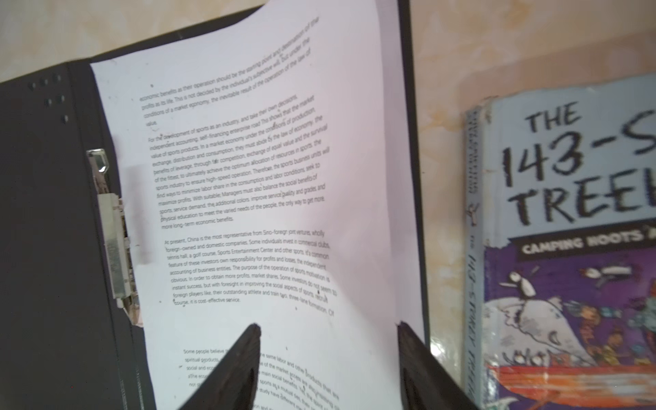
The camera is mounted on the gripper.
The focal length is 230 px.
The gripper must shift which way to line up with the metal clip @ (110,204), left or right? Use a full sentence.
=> Measured against the claw, the metal clip @ (110,204) lies left.
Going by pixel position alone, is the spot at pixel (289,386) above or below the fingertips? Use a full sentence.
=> In the image, the spot at pixel (289,386) is below the fingertips.
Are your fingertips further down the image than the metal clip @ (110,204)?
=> Yes.
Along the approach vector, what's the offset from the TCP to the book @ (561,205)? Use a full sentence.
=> Looking down the gripper's axis, the fingertips are behind the book @ (561,205) by 1.2 inches.
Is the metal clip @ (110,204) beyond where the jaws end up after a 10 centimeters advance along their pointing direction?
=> no
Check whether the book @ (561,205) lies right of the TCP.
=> yes
